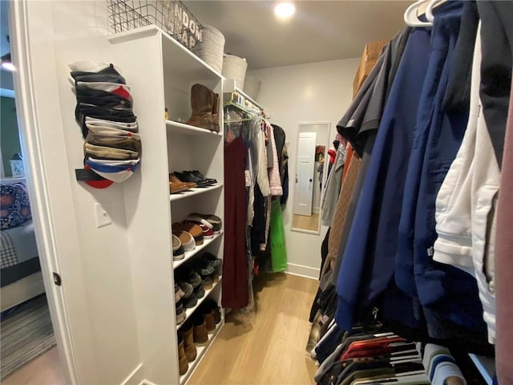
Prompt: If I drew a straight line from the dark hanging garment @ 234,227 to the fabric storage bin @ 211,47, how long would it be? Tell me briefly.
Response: About 4.2 ft, straight-line.

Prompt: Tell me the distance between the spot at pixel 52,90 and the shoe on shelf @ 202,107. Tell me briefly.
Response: Estimated: 2.5 ft.

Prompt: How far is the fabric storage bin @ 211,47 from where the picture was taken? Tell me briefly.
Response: 5.6 ft from the camera.

